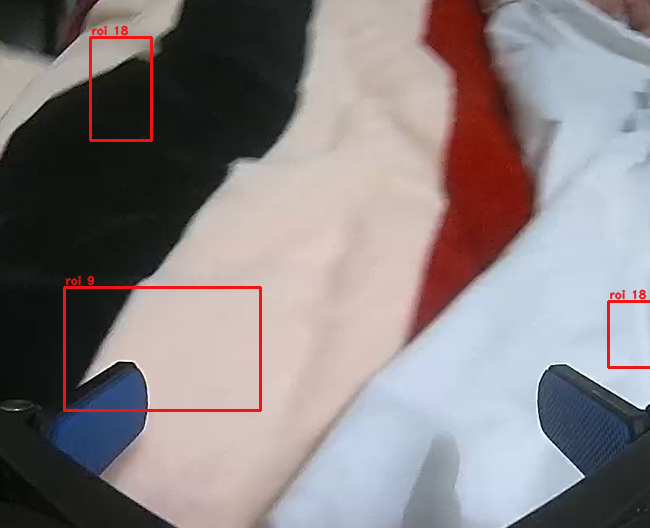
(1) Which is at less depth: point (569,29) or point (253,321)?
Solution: Point (253,321).
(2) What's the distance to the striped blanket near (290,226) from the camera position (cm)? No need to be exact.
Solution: 27 cm.
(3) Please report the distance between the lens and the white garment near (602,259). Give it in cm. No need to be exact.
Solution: 31 cm.
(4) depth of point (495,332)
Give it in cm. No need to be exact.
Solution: 26 cm.
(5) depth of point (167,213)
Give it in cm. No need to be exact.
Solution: 24 cm.
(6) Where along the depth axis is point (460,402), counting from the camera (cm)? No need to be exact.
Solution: 23 cm.
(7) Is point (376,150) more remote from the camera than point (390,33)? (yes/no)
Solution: No.
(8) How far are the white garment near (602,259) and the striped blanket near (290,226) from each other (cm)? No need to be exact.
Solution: 17 cm.
